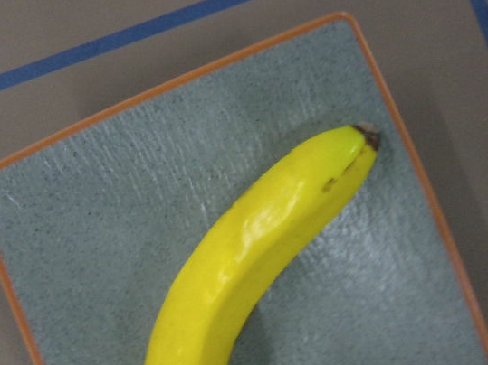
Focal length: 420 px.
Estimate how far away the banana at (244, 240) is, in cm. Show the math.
Actual size ≈ 4.0 cm
Edges: (217, 221), (283, 268)
Apparent size = √((283 − 217)² + (268 − 221)²) = 81 px
Depth = focal length × actual size / apparent size = 420 × 4.0 / 81 = 20.7 cm
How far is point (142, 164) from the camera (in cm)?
22.0
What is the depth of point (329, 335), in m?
0.226
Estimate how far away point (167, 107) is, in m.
0.213
